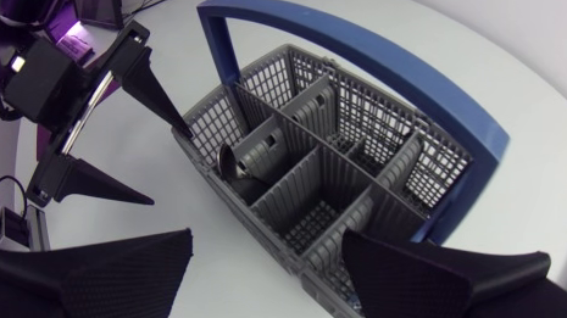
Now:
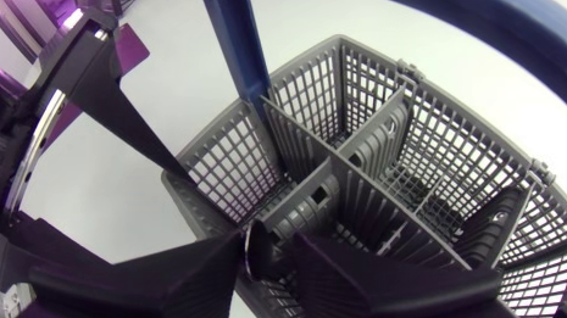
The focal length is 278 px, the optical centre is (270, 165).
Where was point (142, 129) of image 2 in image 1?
[164, 99]
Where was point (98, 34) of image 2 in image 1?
[136, 39]
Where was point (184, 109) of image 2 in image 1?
[180, 104]
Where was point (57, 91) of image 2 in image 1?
[109, 73]
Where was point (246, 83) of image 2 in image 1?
[226, 74]
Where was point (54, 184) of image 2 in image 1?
hidden
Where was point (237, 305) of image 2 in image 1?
[218, 241]
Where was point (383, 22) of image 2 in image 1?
hidden
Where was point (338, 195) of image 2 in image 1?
[284, 142]
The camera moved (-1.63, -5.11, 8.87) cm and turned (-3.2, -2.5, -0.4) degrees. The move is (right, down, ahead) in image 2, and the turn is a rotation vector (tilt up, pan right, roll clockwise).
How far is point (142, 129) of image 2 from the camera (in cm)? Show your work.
In image 1: (164, 99)
Lens distortion: too large to triangulate
Estimated depth ≈ 11.6 cm
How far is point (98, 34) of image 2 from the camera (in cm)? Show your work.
In image 1: (136, 39)
Lens distortion: too large to triangulate
Estimated depth ≈ 11.0 cm
